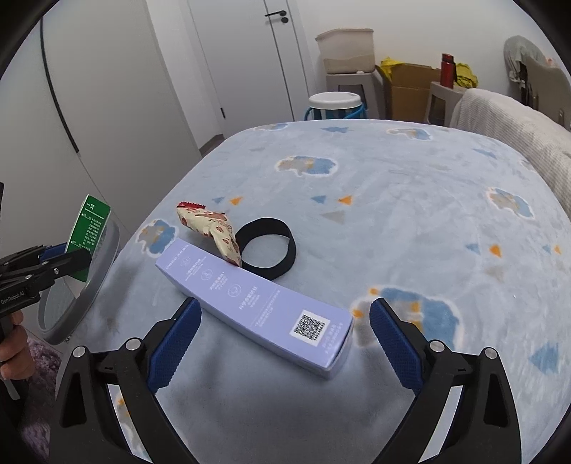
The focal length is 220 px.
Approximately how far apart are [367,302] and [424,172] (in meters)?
0.203

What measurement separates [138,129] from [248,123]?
1311 millimetres

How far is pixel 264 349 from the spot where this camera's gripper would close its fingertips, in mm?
44

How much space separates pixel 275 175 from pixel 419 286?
0.734 ft

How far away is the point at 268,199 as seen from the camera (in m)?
0.256

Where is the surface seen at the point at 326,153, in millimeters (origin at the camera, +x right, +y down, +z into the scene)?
(61, -130, 310)

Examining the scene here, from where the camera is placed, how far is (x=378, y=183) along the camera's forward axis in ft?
0.775

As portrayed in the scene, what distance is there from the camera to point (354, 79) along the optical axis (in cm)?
97.5

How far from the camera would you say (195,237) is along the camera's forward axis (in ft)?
0.772

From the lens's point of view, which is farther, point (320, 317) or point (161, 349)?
point (320, 317)

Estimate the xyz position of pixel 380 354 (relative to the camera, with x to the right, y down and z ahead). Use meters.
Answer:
(0.061, 0.074, 0.118)

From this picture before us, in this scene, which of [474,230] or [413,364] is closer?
[413,364]

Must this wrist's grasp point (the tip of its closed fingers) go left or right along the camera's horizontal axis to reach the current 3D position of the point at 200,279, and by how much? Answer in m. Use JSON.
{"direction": "left", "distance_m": 0.057}

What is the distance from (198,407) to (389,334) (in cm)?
13.5

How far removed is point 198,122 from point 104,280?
5.883 feet

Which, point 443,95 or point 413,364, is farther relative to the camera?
point 443,95

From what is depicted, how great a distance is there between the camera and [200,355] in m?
0.141

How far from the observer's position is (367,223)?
0.197m

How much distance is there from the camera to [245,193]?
0.275 metres

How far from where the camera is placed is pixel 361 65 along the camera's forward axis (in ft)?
3.060

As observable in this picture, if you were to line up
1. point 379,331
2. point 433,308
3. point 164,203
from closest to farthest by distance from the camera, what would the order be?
point 379,331, point 433,308, point 164,203

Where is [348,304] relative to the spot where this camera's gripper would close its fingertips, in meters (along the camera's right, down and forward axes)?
(0.044, 0.010, 0.020)

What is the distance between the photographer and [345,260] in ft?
0.575

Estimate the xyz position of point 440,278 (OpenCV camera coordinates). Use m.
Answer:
(0.123, 0.031, 0.141)

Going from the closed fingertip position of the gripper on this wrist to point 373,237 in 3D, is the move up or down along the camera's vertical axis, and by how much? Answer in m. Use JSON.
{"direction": "up", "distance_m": 0.038}

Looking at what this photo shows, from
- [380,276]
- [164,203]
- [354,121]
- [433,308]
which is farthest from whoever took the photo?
[354,121]

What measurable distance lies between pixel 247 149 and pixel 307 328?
1.197 feet
